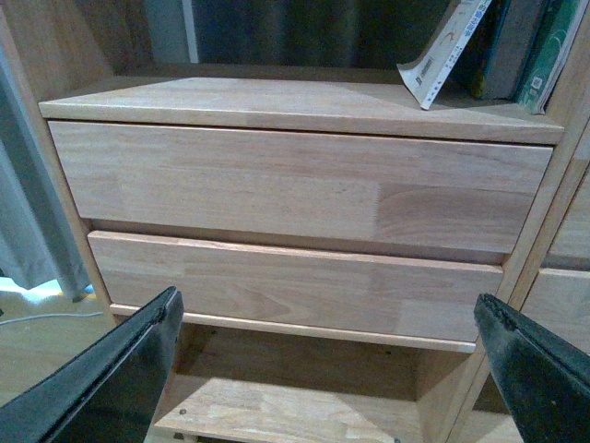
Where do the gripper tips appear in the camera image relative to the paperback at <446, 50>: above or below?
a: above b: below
b
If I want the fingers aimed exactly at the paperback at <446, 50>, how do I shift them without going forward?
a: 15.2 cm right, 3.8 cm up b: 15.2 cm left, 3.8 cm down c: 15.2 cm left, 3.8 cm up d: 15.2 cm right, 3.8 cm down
a
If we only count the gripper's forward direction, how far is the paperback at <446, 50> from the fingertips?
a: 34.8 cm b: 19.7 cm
a
